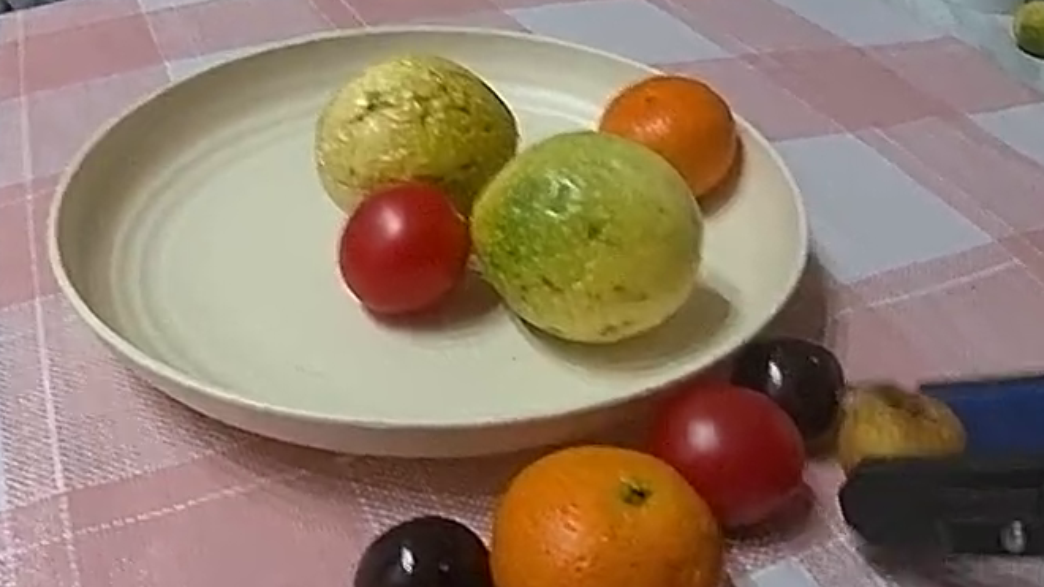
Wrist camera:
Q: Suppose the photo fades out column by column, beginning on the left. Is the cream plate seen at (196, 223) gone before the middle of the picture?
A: Yes.
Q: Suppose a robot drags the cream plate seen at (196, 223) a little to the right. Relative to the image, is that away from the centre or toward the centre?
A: Toward the centre.
